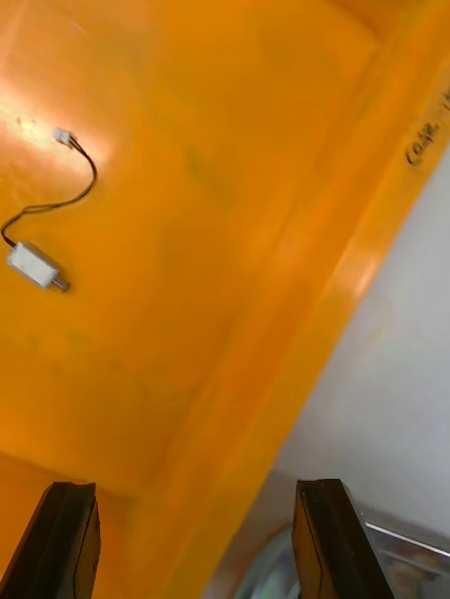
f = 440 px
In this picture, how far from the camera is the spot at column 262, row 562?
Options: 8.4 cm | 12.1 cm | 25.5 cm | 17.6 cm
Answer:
25.5 cm
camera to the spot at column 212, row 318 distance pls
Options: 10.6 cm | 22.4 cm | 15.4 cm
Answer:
22.4 cm
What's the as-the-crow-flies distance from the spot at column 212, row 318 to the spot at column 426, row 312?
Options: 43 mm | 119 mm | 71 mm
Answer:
119 mm
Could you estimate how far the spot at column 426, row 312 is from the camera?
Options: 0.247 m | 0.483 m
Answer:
0.247 m
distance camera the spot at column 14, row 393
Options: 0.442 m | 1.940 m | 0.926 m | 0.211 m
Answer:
0.211 m
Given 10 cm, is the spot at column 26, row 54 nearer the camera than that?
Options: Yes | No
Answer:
No
